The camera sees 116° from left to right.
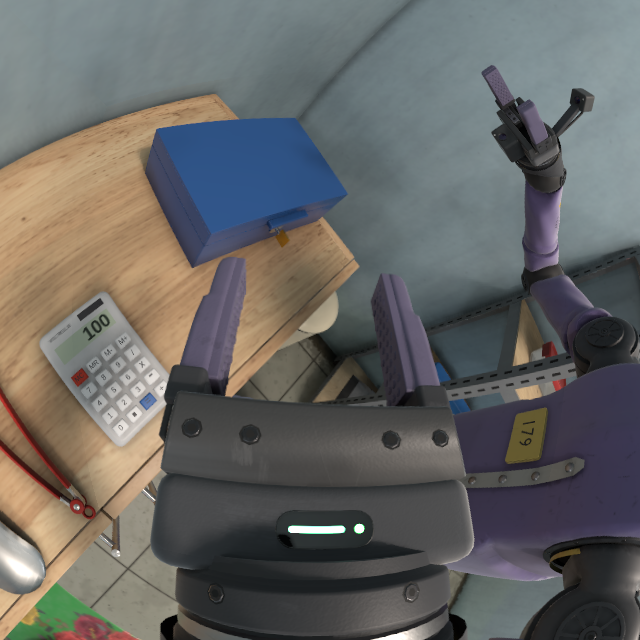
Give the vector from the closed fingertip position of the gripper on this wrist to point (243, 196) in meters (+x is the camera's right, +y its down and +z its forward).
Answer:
(-0.089, -0.133, 0.224)

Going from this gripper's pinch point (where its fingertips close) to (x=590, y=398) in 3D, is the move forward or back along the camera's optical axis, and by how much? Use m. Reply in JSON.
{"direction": "forward", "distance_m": 0.085}

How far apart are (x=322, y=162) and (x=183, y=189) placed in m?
0.239

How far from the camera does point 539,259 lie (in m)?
0.435

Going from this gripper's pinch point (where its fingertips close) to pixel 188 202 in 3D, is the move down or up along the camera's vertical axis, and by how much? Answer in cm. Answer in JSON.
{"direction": "up", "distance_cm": 11.7}

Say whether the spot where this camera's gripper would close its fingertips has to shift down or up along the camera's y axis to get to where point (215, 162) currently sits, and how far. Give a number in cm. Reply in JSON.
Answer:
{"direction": "up", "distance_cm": 17.9}

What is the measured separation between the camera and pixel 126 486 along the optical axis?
265 millimetres

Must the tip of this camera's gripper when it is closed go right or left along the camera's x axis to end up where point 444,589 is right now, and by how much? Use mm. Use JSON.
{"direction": "right", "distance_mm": 27}

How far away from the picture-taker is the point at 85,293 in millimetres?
294

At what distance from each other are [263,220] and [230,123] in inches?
6.50

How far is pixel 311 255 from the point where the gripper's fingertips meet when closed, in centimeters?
39.2

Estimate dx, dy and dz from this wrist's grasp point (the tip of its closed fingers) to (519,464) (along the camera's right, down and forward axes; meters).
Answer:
(0.196, 0.156, 0.112)

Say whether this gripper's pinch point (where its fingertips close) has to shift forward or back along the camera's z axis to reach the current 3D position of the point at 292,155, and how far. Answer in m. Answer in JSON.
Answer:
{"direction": "forward", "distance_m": 0.297}

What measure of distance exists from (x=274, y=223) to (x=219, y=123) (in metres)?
0.172

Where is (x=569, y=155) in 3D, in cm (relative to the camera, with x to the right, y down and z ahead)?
(60.7, -40.0, 52.3)

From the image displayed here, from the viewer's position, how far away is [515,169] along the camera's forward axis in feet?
2.081

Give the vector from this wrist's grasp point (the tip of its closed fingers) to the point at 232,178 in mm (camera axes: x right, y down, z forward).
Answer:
(-104, -158, 222)

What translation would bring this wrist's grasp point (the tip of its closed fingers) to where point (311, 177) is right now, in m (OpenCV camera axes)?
(-0.009, -0.194, 0.306)

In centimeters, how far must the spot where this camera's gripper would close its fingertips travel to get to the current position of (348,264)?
44.2

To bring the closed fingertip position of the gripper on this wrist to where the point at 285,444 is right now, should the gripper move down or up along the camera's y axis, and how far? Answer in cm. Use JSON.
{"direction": "down", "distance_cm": 4.3}
